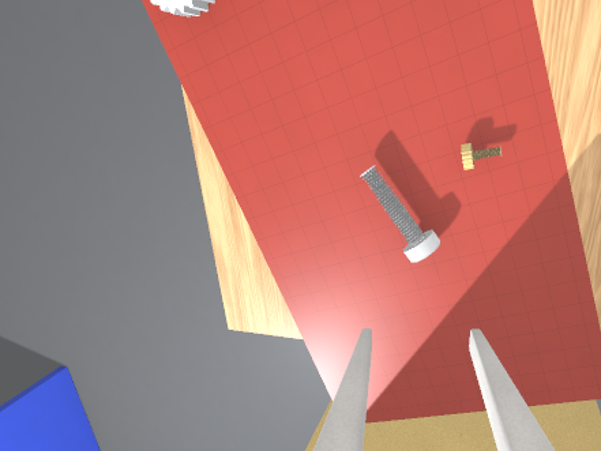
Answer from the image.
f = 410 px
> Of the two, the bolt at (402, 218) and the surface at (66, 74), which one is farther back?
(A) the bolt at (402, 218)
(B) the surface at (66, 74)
(B) the surface at (66, 74)
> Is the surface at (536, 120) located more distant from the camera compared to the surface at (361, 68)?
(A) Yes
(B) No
(B) No
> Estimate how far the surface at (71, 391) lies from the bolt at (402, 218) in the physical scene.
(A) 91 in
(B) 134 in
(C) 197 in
(A) 91 in
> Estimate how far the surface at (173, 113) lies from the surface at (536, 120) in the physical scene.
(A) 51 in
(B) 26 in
(A) 51 in
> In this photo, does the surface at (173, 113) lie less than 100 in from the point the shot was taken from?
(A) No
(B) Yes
(B) Yes
